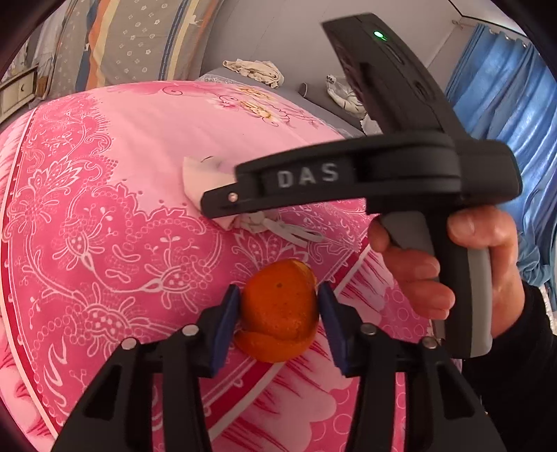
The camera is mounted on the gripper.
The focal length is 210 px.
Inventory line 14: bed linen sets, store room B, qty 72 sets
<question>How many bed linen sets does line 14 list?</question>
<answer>Line 14 lists 72 sets.</answer>
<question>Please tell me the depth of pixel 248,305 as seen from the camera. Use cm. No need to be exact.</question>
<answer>11</answer>
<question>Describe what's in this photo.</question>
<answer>A hand holds a black gripper over a patterned pink bedspread, with a round orange object between its jaws and a pale crumpled item just behind.</answer>
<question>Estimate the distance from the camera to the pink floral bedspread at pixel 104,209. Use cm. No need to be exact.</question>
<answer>11</answer>
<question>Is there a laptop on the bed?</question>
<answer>No, there's no laptop on the bed.</answer>
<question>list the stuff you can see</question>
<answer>Black gripper, hand, round orange object, pale crumpled item, pink patterned bedspread, blue curtain, striped patterned curtain</answer>
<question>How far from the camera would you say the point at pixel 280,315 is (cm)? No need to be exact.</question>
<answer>10</answer>
